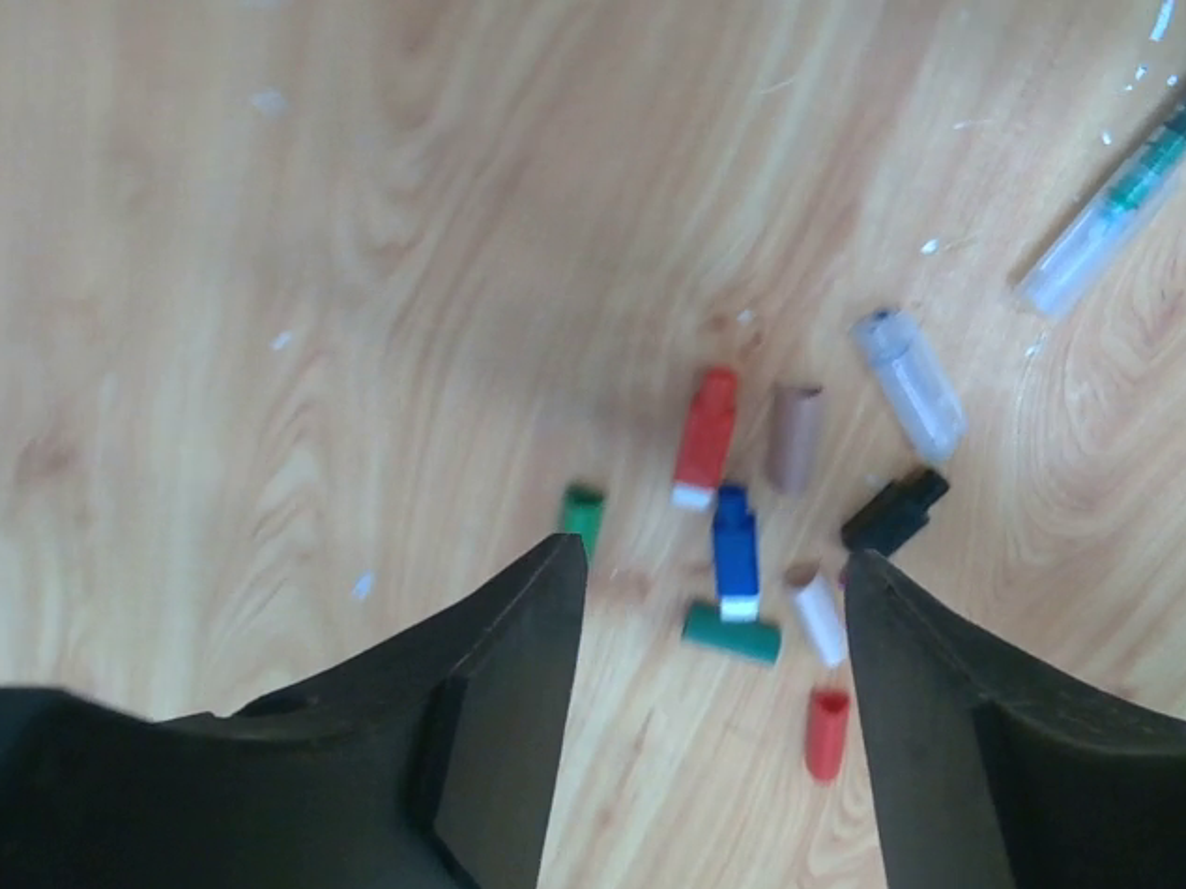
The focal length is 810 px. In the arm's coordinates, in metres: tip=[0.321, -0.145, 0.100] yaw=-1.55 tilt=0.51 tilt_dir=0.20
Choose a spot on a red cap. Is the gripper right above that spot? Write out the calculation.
Red cap: pixel (829, 700)
Spot straight below the gripper: (746, 412)
Gap right in the image ≈ 0.030 m
Gap up in the image ≈ -0.098 m
Image right, in the arm's axes = (cos(yaw), sin(yaw)) = (cos(-1.55), sin(-1.55)) = (0.021, -1.000)
Image up, in the arm's axes = (-sin(yaw), cos(yaw)) = (1.000, 0.021)
Move = gap right × image right + gap up × image up = 0.030 × (0.021, -1.000) + (-0.098) × (1.000, 0.021) = (-0.097, -0.032) m
New position = tip + move = (0.321, -0.145) + (-0.097, -0.032) = (0.224, -0.177) m
Distance to move = √((-0.097)² + (-0.032)²) = 0.102 m
Lined up (within 0.02 m)? 0.102 ≥ 0.02, so no
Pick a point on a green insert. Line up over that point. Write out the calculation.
Green insert: pixel (751, 637)
Spot straight below the gripper: (746, 412)
Gap right in the image ≈ 0.004 m
Gap up in the image ≈ -0.072 m
Image right, in the arm's axes = (cos(yaw), sin(yaw)) = (cos(-1.55), sin(-1.55)) = (0.021, -1.000)
Image up, in the arm's axes = (-sin(yaw), cos(yaw)) = (1.000, 0.021)
Move = gap right × image right + gap up × image up = 0.004 × (0.021, -1.000) + (-0.072) × (1.000, 0.021) = (-0.072, -0.006) m
New position = tip + move = (0.321, -0.145) + (-0.072, -0.006) = (0.249, -0.151) m
Distance to move = √((-0.072)² + (-0.006)²) = 0.072 m
Lined up before moving (within 0.02 m)? 0.072 ≥ 0.02, so no
